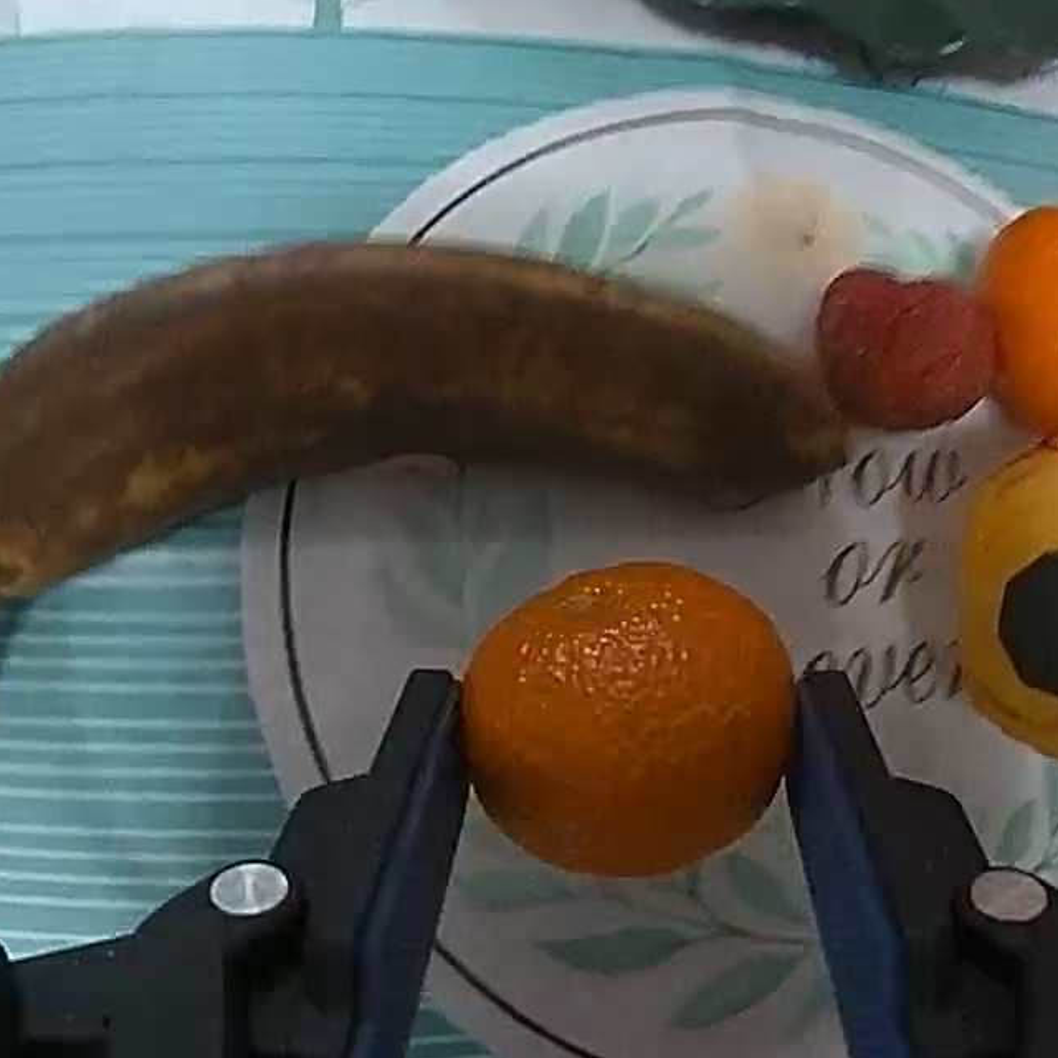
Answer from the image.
- How wide is the small orange at (632, 695), for grasping purposes (m)? Digits only.
= 0.037
- Estimate the distance between the camera and the small orange at (632, 695). Measure in m. Digits only.
= 0.105
- Next, the distance between the small orange at (632, 695) and the banana at (200, 389). Measure in m. Digits only.
= 0.071
